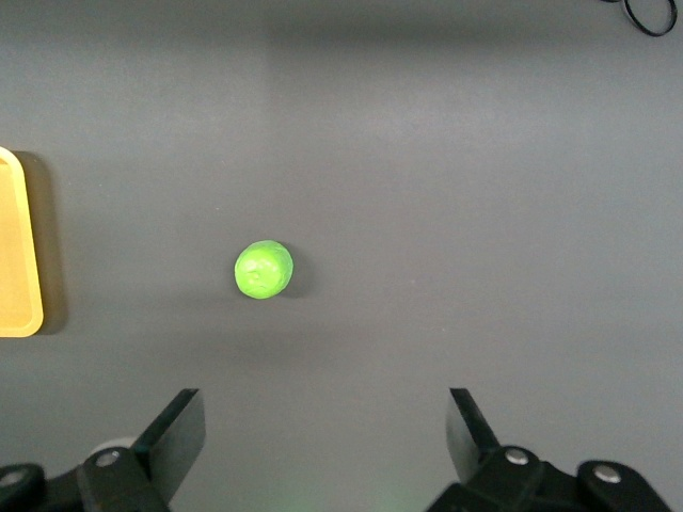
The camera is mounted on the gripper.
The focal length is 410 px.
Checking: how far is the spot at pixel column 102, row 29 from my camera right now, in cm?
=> ~52.8 cm
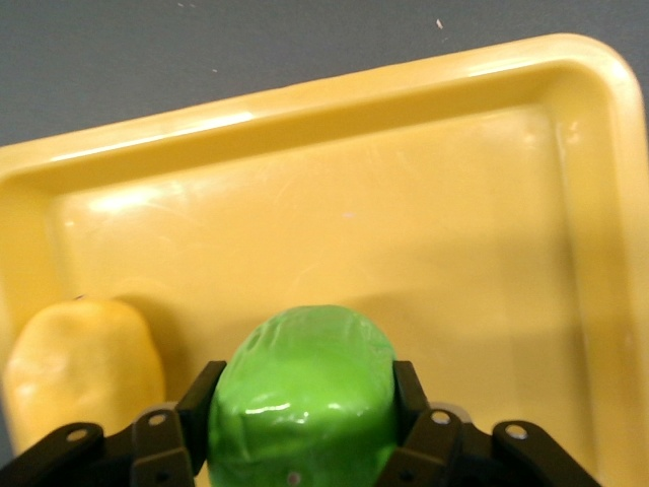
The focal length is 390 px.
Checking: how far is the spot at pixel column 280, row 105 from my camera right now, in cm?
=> ~18.9 cm
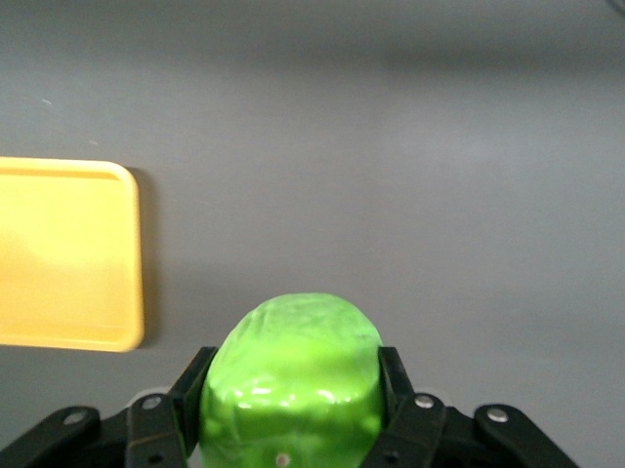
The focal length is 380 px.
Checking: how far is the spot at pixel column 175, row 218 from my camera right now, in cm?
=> ~52.3 cm
